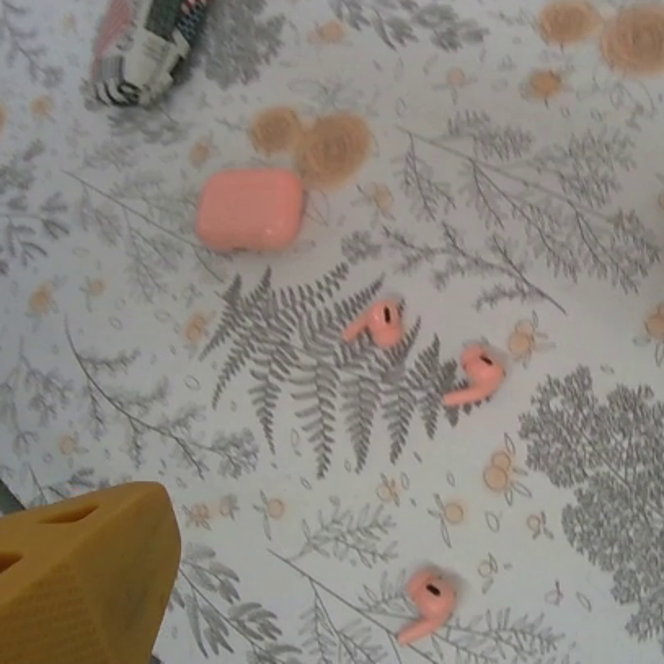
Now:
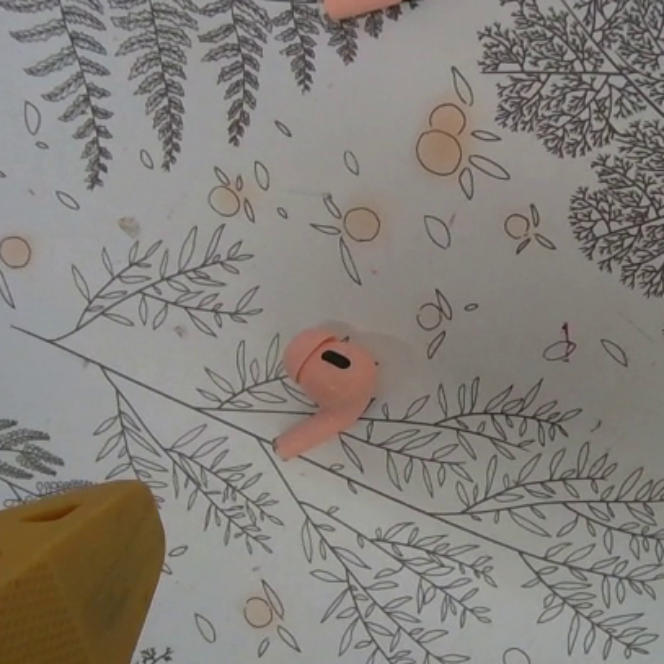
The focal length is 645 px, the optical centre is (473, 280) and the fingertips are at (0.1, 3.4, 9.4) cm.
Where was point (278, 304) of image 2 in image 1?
[406, 552]
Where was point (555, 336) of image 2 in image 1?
[551, 588]
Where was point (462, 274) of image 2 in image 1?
[504, 547]
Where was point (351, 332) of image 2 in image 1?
[442, 574]
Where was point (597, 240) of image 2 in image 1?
[576, 535]
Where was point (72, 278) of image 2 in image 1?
[302, 526]
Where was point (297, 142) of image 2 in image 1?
[424, 465]
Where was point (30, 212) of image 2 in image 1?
[286, 488]
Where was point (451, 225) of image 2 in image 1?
[499, 519]
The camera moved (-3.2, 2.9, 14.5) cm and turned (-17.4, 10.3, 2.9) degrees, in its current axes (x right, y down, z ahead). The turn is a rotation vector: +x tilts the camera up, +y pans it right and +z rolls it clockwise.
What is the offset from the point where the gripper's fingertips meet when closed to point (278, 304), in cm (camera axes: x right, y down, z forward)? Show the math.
Same point in image 1: (406, 552)
Lens distortion: too large to triangulate
Estimated depth ≈ 15.2 cm
Right of the camera = (x - centre x) · depth / focal length = (278 - 473) · 15.2 / 645 = -4.6 cm
Down from the camera = (y - centre y) · depth / focal length = (304 - 280) · 15.2 / 645 = 0.6 cm
From the fingertips = (right, down, depth) - fingertips = (-4.6, 0.6, 15.2) - (0.1, 3.4, 9.4) = (-4.7, -2.8, 5.8) cm
Between the fingers? no
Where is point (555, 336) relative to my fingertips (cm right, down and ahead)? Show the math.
Same point in image 1: (551, 588)
Lens distortion: small
With the camera's turn undone = (551, 588) rotated by (17.4, -10.3, -2.9) degrees = (441, 370)
Disparity in x = 441 - 555 = -114 px
Pixels from centre = 441 - 473 = -32 px
Depth = (focal length · move right - pixels from centre · move ahead) / disparity = (645 · (-3.2) - (-32) · 14.5) / (-114) = (-2064 - (-464)) / (-114) = -1600 / (-114) = 14.0 cm
Right of the camera = (x - centre x) · depth / focal length = (555 - 473) · 14.0 / 645 = 1.8 cm
Down from the camera = (y - centre y) · depth / focal length = (336 - 280) · 14.0 / 645 = 1.2 cm
From the fingertips = (right, down, depth) - fingertips = (1.8, 1.2, 14.0) - (0.1, 3.4, 9.4) = (1.7, -2.2, 4.6) cm
Between the fingers? no
